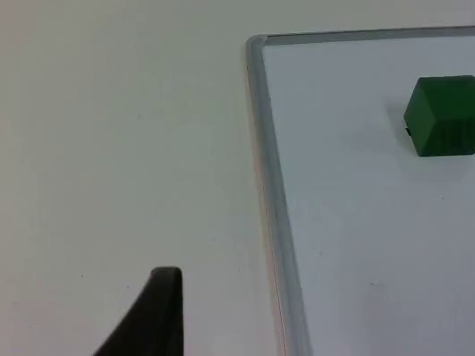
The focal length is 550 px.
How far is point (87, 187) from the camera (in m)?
0.47
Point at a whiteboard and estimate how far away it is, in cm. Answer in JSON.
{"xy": [375, 223], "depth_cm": 44.1}
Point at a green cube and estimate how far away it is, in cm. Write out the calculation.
Pixel: (442, 111)
Endpoints: (441, 77), (441, 155)
Span in pixels = 155 − 77 = 78 px
True span ≈ 6.6 cm
Depth = focal length × true span ÷ span in pixels = 550 × 6.6 ÷ 78 = 46.5 cm
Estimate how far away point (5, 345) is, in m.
0.38
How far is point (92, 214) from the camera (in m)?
0.45
